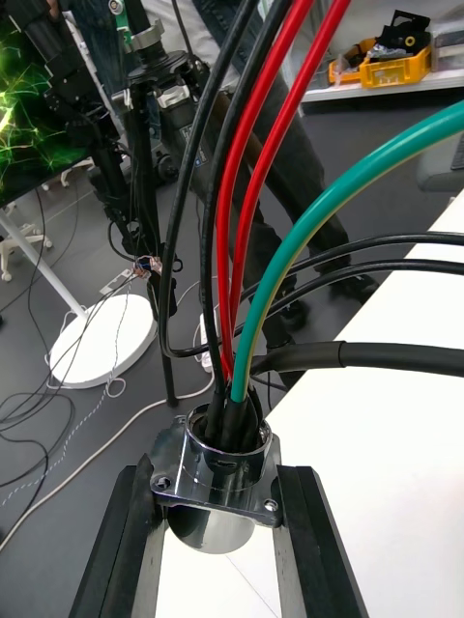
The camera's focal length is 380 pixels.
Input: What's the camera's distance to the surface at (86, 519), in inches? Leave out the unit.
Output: 47.4
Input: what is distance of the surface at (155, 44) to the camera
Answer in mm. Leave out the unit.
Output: 565
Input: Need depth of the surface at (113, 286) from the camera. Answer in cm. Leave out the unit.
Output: 213.6
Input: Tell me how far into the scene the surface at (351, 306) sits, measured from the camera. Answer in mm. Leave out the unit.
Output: 1420
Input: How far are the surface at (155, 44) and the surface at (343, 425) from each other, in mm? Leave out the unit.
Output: 591
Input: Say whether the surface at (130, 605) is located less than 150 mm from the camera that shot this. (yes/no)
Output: Yes.
